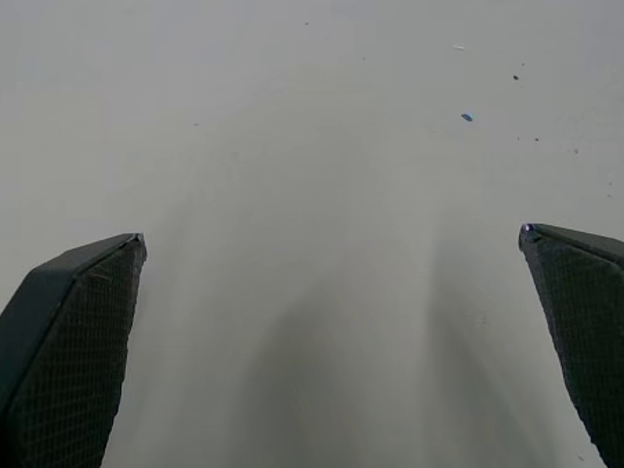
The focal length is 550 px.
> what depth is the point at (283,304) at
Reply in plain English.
The distance from the camera to the point at (283,304) is 0.143 m.
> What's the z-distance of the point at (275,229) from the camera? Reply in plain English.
Along the camera's viewing axis, the point at (275,229) is 0.161 m out.
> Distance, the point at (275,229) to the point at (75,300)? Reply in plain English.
The straight-line distance between the point at (275,229) and the point at (75,300) is 0.094 m.
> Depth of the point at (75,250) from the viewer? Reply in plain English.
Looking through the camera, the point at (75,250) is about 0.086 m away.
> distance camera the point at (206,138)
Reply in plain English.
As far as I can tell, the point at (206,138) is 0.191 m from the camera.
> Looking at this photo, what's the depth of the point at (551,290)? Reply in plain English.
The point at (551,290) is at a depth of 0.093 m.
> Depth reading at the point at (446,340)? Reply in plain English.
The camera sees the point at (446,340) at a depth of 0.135 m.
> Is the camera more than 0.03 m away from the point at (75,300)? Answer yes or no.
yes
